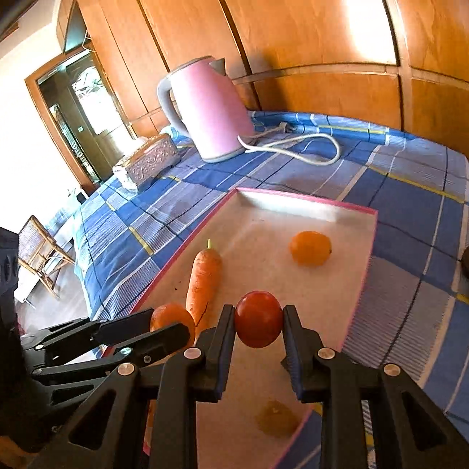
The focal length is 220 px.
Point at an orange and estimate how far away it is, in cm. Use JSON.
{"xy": [310, 248], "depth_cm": 19.9}
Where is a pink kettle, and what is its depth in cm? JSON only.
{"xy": [211, 109], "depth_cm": 37.3}
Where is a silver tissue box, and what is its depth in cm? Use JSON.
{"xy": [137, 170], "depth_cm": 47.5}
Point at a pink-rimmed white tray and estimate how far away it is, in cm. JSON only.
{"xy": [251, 227], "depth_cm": 27.3}
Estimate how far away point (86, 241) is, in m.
0.437
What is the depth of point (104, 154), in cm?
294.2
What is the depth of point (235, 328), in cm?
11.0
